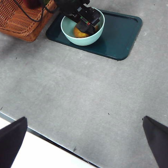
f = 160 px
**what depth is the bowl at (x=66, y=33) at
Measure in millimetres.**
Roughly 438 millimetres.

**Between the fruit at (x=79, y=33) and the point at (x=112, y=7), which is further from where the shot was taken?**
The point at (x=112, y=7) is the more distant one.

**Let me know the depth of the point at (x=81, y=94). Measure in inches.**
Looks like 15.6 inches.

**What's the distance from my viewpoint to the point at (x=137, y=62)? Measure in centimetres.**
Depth: 41.4 centimetres.

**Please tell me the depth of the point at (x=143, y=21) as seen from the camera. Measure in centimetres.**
47.3 centimetres, roughly.

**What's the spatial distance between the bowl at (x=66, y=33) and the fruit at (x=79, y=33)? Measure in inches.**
Somewhere around 1.4 inches.

